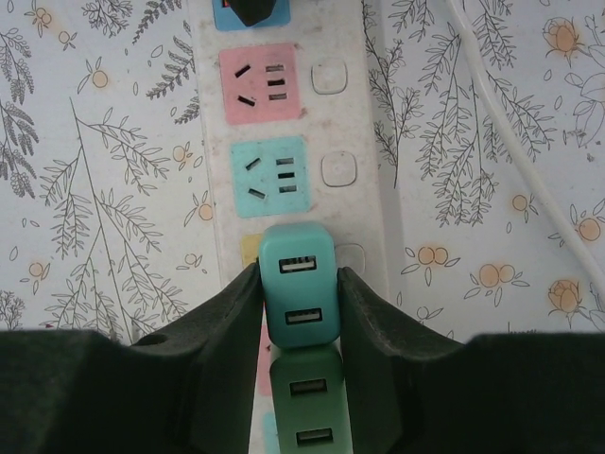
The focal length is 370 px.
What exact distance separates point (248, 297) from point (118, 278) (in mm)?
124

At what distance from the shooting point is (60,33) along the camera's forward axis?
0.632 feet

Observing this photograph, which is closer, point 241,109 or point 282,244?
point 282,244

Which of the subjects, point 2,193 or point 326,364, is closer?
point 326,364

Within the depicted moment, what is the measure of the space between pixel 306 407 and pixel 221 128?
0.393 ft

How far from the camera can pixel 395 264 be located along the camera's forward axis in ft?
0.662

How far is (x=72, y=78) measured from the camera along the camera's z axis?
0.636 ft

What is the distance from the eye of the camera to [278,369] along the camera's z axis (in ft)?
0.425

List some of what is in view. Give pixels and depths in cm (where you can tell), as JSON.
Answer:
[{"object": "floral tabletop", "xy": [113, 171], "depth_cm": 19.6}, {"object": "round button", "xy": [338, 168], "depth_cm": 16.8}, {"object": "white cable", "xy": [511, 142]}, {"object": "teal plug", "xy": [298, 270], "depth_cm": 12.9}, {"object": "white power strip", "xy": [364, 113], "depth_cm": 16.7}, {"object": "teal socket", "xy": [270, 177], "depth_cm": 16.8}]

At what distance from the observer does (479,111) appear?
0.199 m

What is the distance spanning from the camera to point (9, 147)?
19.5 centimetres

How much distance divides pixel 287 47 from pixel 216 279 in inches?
4.75

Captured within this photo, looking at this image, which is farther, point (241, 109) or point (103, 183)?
point (103, 183)

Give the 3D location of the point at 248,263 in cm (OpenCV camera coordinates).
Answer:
(-2.6, 1.7, 17.0)

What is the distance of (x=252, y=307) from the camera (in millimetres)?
115

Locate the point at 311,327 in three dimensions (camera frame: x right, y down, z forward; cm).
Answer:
(0.2, 3.6, 12.9)

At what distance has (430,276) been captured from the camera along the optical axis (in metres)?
0.202

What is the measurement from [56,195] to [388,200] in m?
0.177
